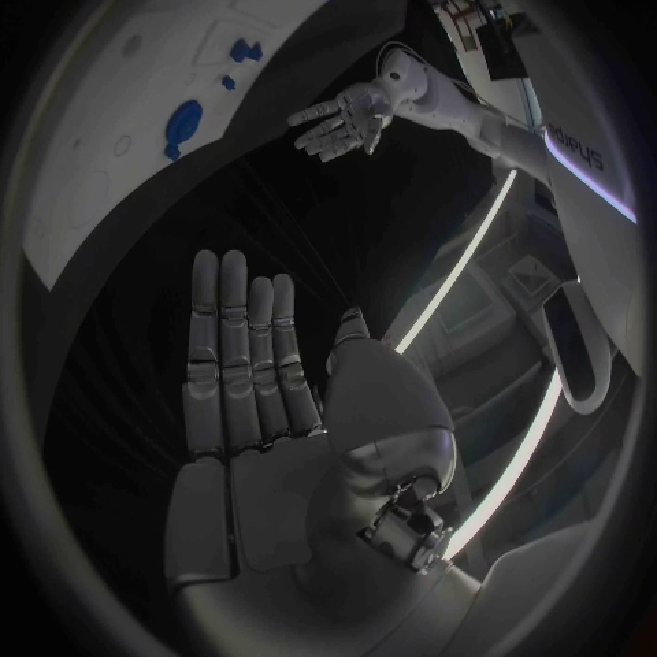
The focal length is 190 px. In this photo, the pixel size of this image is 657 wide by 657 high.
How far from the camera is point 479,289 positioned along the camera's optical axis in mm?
2044

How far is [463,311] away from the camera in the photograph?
2081mm

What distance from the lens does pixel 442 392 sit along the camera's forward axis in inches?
72.96

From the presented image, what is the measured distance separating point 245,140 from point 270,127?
111 mm

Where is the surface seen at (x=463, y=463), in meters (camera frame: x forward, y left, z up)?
(1.407, -1.455, -1.129)

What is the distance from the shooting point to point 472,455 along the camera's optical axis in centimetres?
138.1

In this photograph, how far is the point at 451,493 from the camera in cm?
134.5

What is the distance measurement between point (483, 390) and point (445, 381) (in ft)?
1.566

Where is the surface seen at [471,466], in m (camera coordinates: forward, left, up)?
(1.343, -1.525, -1.141)

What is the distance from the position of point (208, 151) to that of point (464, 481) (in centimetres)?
252.7

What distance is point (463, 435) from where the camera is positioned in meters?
1.527

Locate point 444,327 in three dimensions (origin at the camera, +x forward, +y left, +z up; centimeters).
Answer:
(215.1, -160.0, 0.8)

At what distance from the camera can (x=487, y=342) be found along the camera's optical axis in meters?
1.751

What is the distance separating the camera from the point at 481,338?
5.976 ft

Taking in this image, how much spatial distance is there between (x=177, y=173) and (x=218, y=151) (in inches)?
5.01

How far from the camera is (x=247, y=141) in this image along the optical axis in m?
0.401
